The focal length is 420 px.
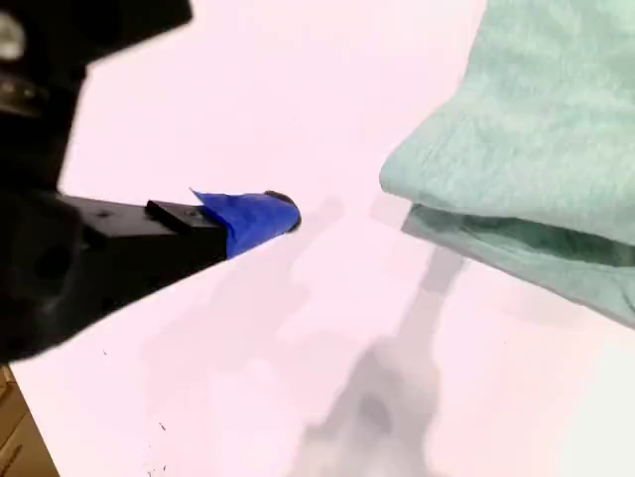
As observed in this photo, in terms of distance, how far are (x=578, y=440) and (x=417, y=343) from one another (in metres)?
0.063

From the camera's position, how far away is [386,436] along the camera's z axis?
7.08 inches

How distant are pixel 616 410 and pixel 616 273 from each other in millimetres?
46

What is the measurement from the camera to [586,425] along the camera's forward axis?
0.458 ft

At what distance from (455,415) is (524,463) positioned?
2.6cm

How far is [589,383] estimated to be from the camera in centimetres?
14.1

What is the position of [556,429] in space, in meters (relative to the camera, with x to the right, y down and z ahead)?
(0.071, 0.072, 0.144)

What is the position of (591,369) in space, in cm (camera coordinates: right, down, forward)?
(8.2, 5.0, 14.2)

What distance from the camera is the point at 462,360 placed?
16.6cm

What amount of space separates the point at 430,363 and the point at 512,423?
3.6 centimetres

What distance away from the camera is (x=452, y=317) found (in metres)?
0.172

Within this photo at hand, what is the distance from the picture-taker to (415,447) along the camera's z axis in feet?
0.565

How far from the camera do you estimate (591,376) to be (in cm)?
14.1

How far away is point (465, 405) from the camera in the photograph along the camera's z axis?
163mm

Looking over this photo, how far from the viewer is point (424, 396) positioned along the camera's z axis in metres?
0.173

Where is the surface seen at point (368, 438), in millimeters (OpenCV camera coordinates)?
(12, 97, 184)

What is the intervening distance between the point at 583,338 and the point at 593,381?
1.4 cm

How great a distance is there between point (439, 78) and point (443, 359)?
5.29 inches
